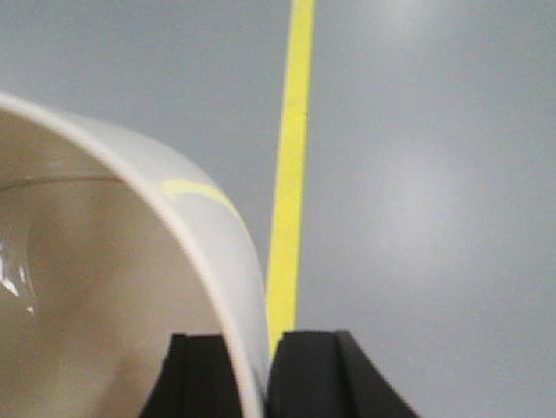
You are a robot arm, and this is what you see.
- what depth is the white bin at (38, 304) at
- 0.20 meters
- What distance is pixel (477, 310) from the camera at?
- 1.17 meters
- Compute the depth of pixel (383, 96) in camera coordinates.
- 1.51 meters
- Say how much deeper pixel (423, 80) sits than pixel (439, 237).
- 0.28 meters
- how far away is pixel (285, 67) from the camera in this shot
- 1.57 meters
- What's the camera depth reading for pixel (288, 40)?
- 1.63 meters
